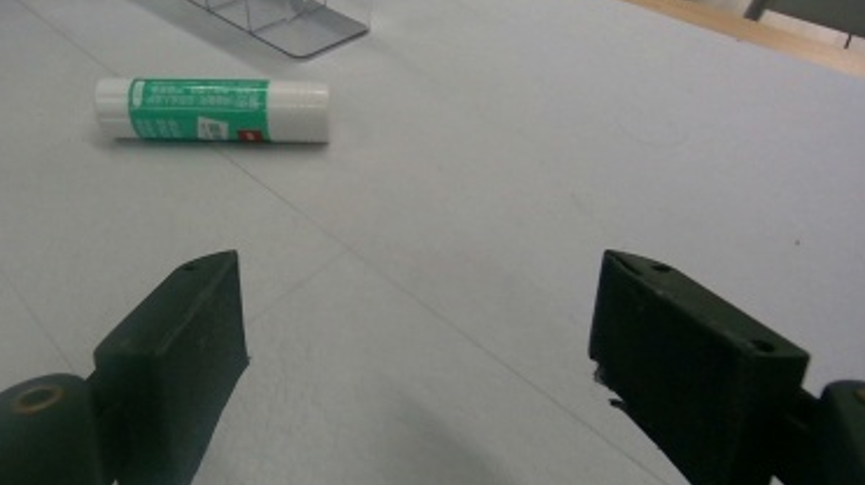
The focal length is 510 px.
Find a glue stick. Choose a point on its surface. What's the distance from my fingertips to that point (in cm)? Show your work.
Where the fingertips would meet: pixel (412, 283), depth ≈ 11.2 cm
Glue stick: pixel (152, 108), depth ≈ 20.6 cm
Ahead = object depth - fingertip depth = 20.6 - 11.2 = 9.4 cm
Right of the fingertips ≈ -9.8 cm
Down from the fingertips ≈ -6.6 cm
Distance = √(ahead² + right² + down²) = √(9.4² + (-9.8)² + (-6.6)²) = 15.1 cm
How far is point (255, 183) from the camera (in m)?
0.207
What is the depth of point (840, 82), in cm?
28.3
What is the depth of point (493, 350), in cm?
16.1
